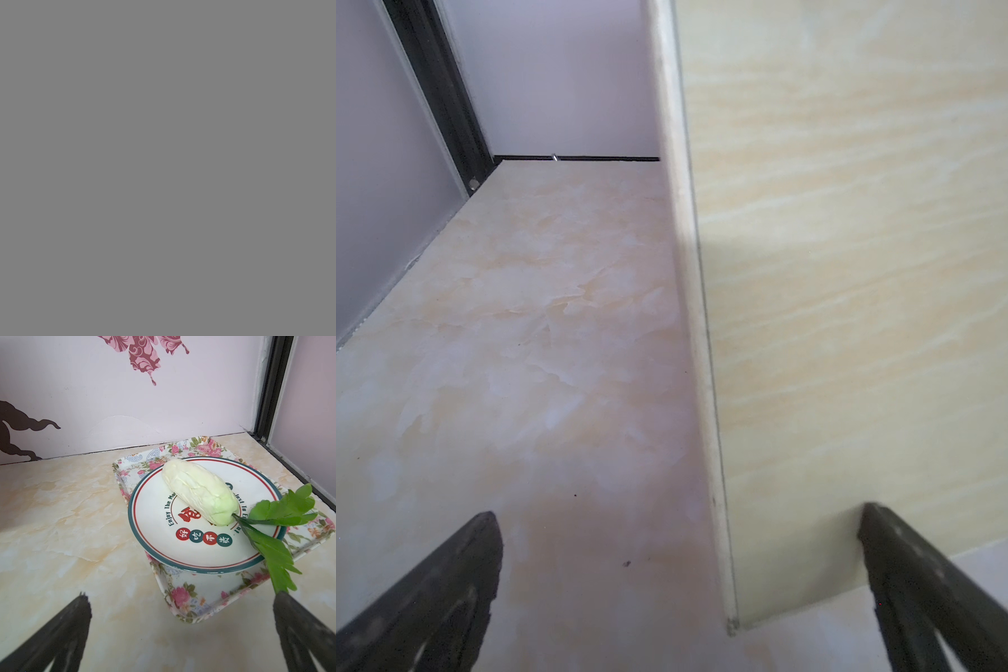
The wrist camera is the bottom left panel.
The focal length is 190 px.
Going 94 mm along the direction the fingers point: short of the white vegetable near (197,490) still? (yes/no) yes
For the white vegetable near (197,490), what's the left/right correction for the gripper? 17 mm to the right
From the wrist camera, does the plate near (150,525) show up left or right of the gripper? left
Is 50 mm more than the distance from the fingertips to the flowered tray near (199,591)? (yes/no) no
How far in the gripper's pointing direction does the plate near (150,525) lie beyond the fingertips? roughly 137 mm
